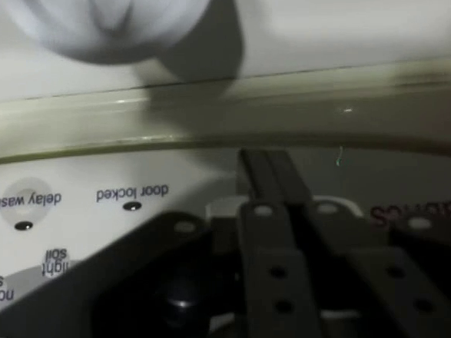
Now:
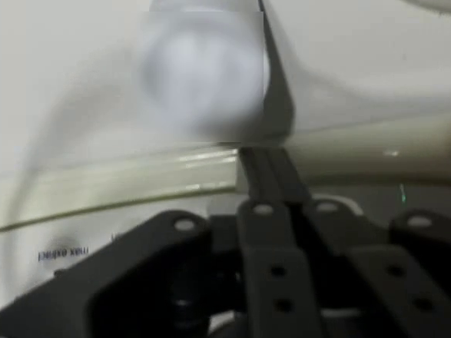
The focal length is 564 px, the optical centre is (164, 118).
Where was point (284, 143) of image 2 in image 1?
[228, 91]
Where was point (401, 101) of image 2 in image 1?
[376, 43]
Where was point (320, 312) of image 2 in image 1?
on the gripper
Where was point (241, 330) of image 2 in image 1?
on the gripper
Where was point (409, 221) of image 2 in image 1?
on the gripper
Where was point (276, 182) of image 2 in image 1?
on the gripper
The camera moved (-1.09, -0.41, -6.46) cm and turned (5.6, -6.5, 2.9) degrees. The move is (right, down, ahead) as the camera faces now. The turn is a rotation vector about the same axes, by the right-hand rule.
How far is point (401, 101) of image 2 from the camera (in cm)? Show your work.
Match in image 1: (376, 43)
Lens distortion: small
Corrected for the turn = (376, 43) rotated by (-5.6, 6.5, -2.9) degrees = (447, 84)
Parallax in x = 447 - 401 = 46 px
Pixels from centre = 447 - 164 = 283 px
Depth = (focal length · move right - pixels from centre · move ahead) / parallax = (564 · (-1.09) - 283 · (-6.46)) / 46 = (-614.76 - (-1828.18)) / 46 = 1213.42 / 46 = 26.4 cm
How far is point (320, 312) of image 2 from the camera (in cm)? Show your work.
Match in image 1: it moves with the camera, so can't triangulate
Depth by eye ≈ 8.8 cm
